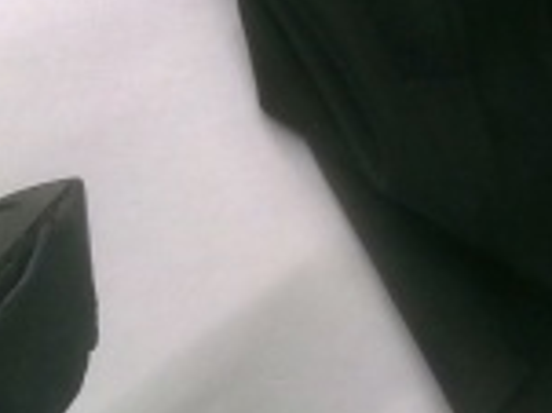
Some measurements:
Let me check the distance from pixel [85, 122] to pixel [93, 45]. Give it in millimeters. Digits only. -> 19
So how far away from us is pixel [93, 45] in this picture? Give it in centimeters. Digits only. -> 17.0
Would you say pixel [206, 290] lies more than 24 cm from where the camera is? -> no
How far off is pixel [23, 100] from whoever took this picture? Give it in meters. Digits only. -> 0.164
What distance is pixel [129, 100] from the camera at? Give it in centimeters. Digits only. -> 16.5
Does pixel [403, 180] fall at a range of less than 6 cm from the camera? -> no
